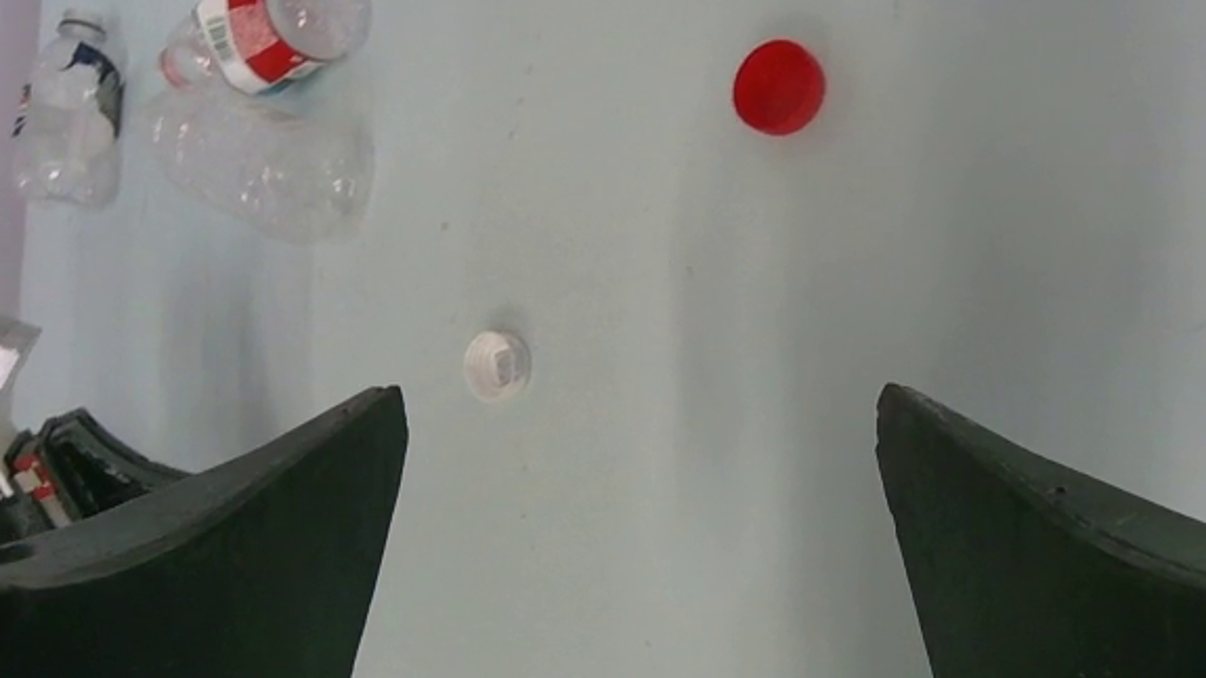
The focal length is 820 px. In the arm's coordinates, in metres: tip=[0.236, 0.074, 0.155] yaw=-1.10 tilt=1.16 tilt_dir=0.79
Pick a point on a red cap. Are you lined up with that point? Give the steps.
Red cap: pixel (783, 80)
Where the gripper would land if lowered vertically: (908, 414)
Offset right in the image ≈ -0.029 m
Offset up in the image ≈ 0.115 m
Image right, in the arm's axes = (cos(yaw), sin(yaw)) = (cos(-1.10), sin(-1.10)) = (0.454, -0.891)
Image up, in the arm's axes = (-sin(yaw), cos(yaw)) = (0.891, 0.454)
Move = offset right · image right + offset up · image up = -0.029 · (0.454, -0.891) + 0.115 · (0.891, 0.454) = (0.089, 0.078) m
New position = tip + move = (0.236, 0.074) + (0.089, 0.078) = (0.325, 0.152) m
Length of the move = √(0.089² + 0.078²) = 0.118 m
Lined up (within 0.02 m)? 0.118 ≥ 0.02, so no
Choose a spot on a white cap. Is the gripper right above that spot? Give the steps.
White cap: pixel (498, 364)
Where the gripper would land if lowered vertically: (908, 414)
Offset right in the image ≈ -0.181 m
Offset up in the image ≈ 0.027 m
Image right, in the arm's axes = (cos(yaw), sin(yaw)) = (cos(-1.10), sin(-1.10)) = (0.454, -0.891)
Image up, in the arm's axes = (-sin(yaw), cos(yaw)) = (0.891, 0.454)
Move = offset right · image right + offset up · image up = -0.181 · (0.454, -0.891) + 0.027 · (0.891, 0.454) = (-0.058, 0.174) m
New position = tip + move = (0.236, 0.074) + (-0.058, 0.174) = (0.178, 0.248) m
Length of the move = √((-0.058)² + 0.174²) = 0.183 m
Lined up (within 0.02 m)? 0.183 ≥ 0.02, so no
